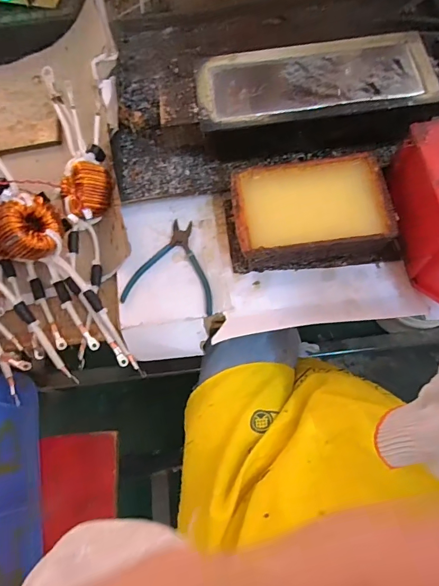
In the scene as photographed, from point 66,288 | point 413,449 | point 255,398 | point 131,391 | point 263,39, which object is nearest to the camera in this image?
point 413,449

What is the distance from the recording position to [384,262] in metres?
0.56

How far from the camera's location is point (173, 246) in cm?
58.3

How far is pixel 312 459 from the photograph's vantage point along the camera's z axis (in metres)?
0.42

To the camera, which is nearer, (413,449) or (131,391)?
(413,449)

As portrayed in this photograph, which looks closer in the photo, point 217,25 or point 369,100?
point 369,100

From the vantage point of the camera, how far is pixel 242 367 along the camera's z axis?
1.771 ft

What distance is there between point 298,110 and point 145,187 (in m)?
0.25

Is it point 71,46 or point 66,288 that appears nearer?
point 66,288

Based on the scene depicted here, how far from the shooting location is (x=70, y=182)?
1.899 feet

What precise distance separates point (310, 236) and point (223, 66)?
0.968 ft

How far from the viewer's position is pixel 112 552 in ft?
0.48

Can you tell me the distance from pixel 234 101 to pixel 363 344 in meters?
0.79

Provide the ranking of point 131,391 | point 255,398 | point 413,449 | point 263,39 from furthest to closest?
point 131,391, point 263,39, point 255,398, point 413,449

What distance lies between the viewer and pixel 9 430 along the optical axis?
0.54 metres

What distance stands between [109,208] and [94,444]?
339 millimetres

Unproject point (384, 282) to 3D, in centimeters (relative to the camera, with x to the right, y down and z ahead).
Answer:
(22.8, -1.5, 54.9)

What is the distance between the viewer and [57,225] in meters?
0.56

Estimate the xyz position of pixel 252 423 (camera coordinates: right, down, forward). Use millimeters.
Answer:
(40, 156, 488)

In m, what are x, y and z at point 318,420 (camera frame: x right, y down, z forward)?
(0.116, 0.149, 0.471)

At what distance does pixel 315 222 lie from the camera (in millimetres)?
526

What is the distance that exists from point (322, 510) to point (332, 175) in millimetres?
399

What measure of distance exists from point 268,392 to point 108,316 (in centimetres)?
23.9
